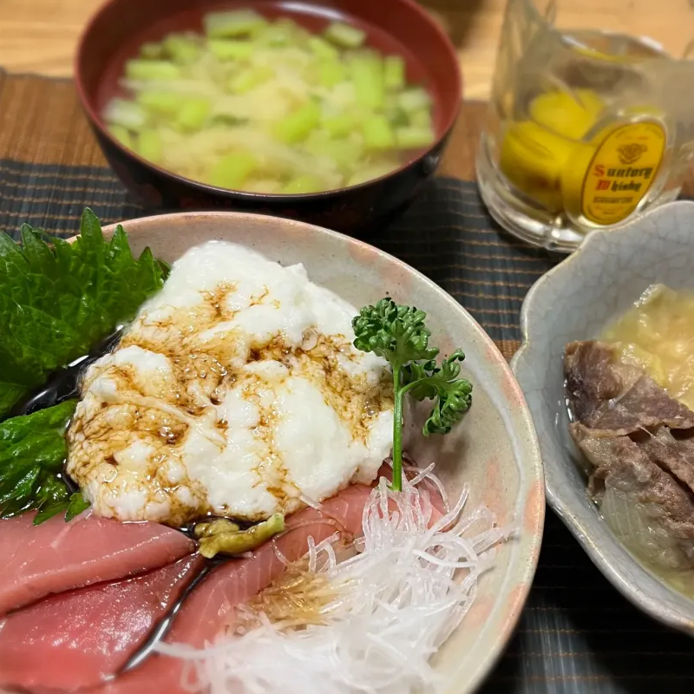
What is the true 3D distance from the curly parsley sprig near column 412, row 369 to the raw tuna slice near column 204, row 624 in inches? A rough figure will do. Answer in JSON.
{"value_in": 3}
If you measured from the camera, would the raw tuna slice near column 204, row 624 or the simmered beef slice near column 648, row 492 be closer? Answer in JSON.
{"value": "raw tuna slice"}
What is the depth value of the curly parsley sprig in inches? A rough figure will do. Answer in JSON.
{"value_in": 11}
